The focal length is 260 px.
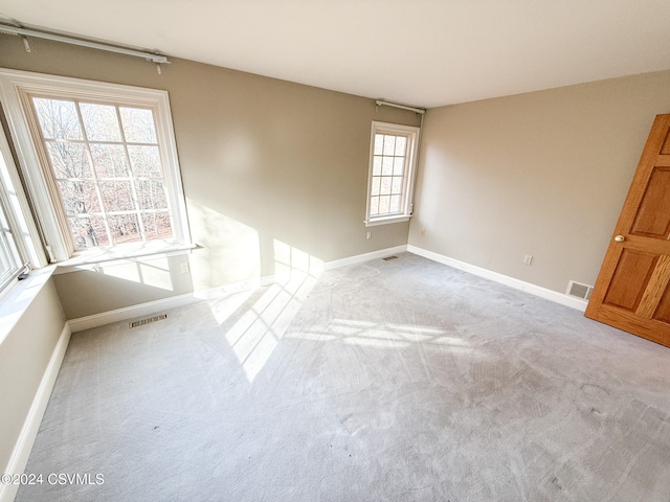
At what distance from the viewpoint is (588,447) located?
56.3 inches

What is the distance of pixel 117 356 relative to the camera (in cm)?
201

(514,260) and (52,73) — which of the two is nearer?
(52,73)

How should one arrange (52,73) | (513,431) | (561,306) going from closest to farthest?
(513,431), (52,73), (561,306)

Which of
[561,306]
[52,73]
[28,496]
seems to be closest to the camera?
[28,496]

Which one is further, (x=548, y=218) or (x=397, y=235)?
(x=397, y=235)

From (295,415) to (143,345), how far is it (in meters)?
1.46

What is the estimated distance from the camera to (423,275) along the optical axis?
11.9 ft

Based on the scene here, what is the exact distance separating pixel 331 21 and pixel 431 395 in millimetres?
2448

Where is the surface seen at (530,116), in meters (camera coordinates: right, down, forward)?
(2.17, -1.49, 2.88)

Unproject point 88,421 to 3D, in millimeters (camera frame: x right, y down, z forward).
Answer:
(-1423, 988, 1499)

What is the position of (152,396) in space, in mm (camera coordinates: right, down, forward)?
(-1178, 942, 1675)

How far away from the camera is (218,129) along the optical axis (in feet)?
8.16

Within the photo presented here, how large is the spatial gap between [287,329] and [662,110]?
373cm

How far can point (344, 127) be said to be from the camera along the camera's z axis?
130 inches

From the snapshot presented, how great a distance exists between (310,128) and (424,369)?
274 centimetres

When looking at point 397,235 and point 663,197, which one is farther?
point 397,235

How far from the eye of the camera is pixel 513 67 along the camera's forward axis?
7.13ft

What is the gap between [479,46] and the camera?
181cm

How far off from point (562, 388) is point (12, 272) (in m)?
3.87

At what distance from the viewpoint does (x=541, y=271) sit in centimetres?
307

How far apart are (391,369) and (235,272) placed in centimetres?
198

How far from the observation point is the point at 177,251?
255 centimetres
